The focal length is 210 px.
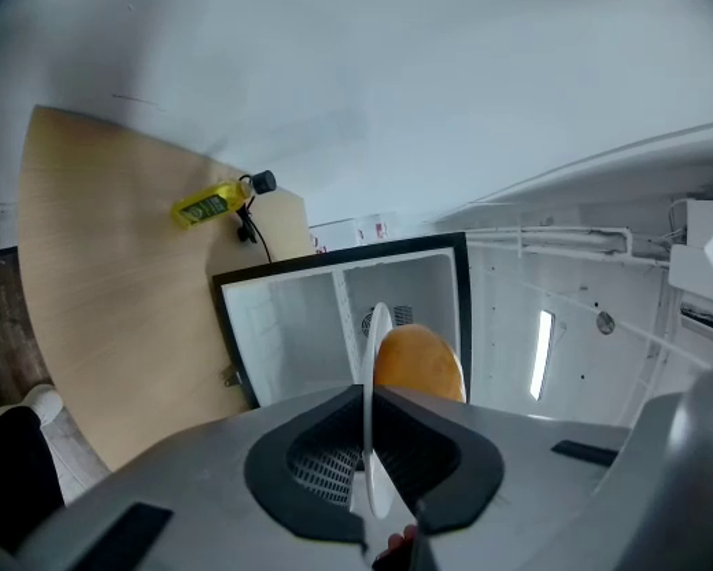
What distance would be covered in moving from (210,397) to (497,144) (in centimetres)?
101.2

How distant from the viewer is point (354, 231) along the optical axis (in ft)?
6.78

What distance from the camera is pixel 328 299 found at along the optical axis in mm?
517

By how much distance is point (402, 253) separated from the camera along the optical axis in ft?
0.96

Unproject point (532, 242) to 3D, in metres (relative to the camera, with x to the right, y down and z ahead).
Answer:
(1.911, -0.469, 1.815)

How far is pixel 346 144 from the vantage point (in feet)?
1.56

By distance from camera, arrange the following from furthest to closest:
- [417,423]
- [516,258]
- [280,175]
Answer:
[516,258] > [280,175] > [417,423]

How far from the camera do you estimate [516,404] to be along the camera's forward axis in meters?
3.10

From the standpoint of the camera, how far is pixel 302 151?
468 mm

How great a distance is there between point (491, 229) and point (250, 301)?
315.9 cm

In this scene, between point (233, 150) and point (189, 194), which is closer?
point (189, 194)

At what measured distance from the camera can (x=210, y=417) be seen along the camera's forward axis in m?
0.29

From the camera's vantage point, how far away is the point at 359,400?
97 mm

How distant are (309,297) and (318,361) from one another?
182 mm

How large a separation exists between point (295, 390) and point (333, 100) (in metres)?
0.65

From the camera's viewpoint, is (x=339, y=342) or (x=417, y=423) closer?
(x=417, y=423)

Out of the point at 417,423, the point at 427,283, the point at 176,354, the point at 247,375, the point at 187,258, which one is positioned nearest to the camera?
the point at 417,423

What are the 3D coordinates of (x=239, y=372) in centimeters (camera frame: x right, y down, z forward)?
(-23.7, 17.6, 37.0)

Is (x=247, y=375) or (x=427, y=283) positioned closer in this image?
(x=247, y=375)

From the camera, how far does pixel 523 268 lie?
2.90 m

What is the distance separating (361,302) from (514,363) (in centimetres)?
430.0

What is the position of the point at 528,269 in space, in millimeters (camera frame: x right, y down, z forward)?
(2775, -252, 2760)

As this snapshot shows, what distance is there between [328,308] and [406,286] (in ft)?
0.67
